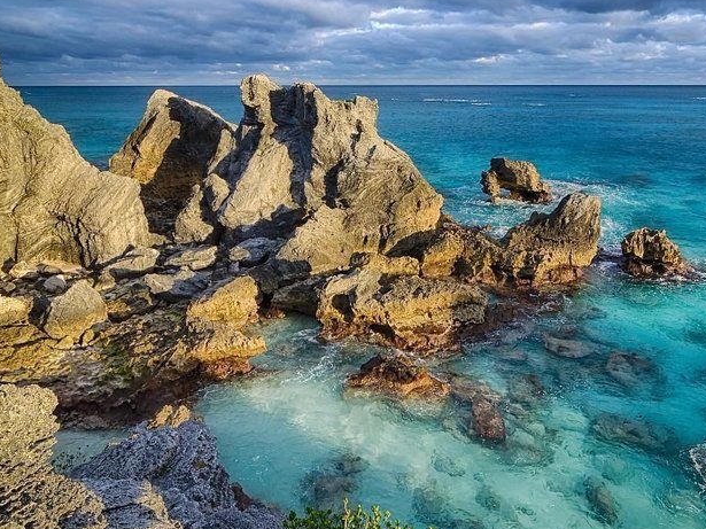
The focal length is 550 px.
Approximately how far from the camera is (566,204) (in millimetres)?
28299

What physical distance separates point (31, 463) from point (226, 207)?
23843mm

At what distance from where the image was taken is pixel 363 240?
28.6 m

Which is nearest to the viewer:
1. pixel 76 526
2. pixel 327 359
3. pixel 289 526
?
pixel 76 526

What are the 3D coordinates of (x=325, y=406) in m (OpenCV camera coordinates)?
(-0.85, 4.78, 19.09)

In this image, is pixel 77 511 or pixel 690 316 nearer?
pixel 77 511

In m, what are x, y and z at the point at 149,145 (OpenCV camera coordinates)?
(-14.70, -8.84, 41.89)

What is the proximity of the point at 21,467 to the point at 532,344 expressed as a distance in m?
18.1

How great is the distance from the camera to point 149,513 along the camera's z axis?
888cm

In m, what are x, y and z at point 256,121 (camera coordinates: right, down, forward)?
(-6.12, -9.34, 36.07)

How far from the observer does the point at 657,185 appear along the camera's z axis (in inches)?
2004

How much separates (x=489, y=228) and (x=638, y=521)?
23057 millimetres

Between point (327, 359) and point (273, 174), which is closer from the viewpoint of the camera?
point (327, 359)

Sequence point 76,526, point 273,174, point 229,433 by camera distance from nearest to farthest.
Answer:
1. point 76,526
2. point 229,433
3. point 273,174

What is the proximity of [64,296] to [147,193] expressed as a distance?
783 inches

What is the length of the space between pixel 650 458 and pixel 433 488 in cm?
685

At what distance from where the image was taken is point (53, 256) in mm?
29382

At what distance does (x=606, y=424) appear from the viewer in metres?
17.6

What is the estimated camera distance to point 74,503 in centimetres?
848

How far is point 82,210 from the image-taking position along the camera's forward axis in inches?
1161

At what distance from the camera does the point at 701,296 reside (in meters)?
26.0

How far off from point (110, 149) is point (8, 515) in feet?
236
